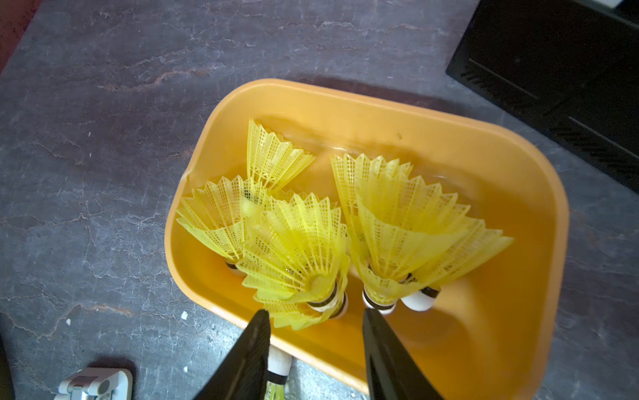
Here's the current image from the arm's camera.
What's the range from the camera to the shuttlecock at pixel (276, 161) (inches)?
Maybe 7.2 inches.

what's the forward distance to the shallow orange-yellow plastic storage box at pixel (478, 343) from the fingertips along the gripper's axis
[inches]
Around 1.3 inches forward.

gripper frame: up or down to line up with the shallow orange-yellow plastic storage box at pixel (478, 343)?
Move the gripper down.

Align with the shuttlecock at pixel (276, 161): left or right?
Left!

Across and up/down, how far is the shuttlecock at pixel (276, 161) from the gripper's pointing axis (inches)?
Shift 1.3 inches left and 1.2 inches up.

